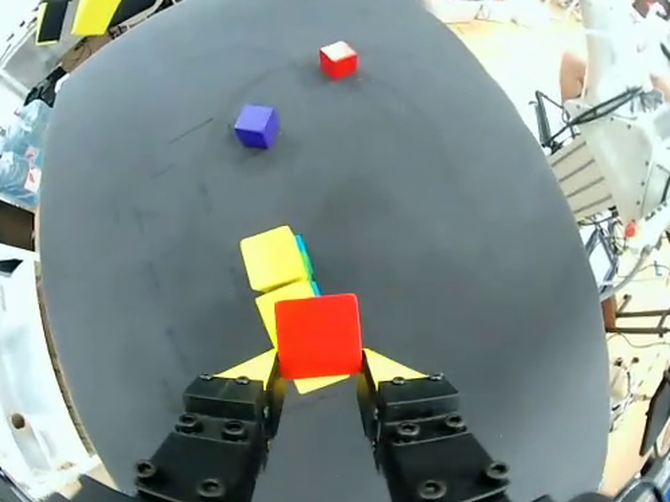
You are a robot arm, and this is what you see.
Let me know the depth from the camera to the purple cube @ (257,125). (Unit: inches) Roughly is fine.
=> The purple cube @ (257,125) sits about 9 in away.
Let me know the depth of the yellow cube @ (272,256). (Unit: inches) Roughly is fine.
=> The yellow cube @ (272,256) sits about 6 in away.
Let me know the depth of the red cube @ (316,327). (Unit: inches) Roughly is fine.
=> The red cube @ (316,327) sits about 4 in away.
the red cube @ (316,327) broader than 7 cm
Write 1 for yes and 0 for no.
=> 0
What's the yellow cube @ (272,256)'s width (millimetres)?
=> Around 32 mm across.
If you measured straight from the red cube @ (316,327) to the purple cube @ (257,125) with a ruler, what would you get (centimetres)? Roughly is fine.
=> It's about 20 cm.
